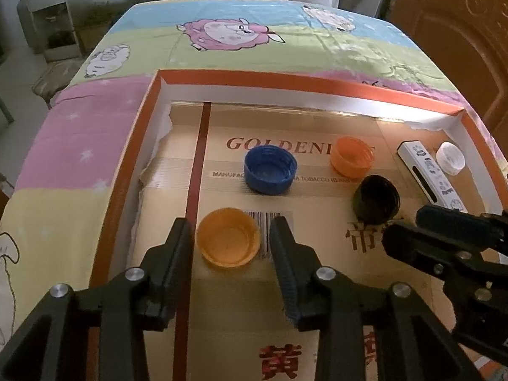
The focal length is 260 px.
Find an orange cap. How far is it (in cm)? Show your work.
Pixel: (229, 236)
Edges: (196, 237), (260, 237)
Span in pixels = 260 - 196 = 64 px
Actual span ≈ 3.1 cm
Distance = focal length * actual span / span in pixels = 260 * 3.1 / 64 = 12.6 cm
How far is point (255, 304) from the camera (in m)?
0.111
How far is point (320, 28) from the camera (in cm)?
33.3
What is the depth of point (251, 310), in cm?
11.0
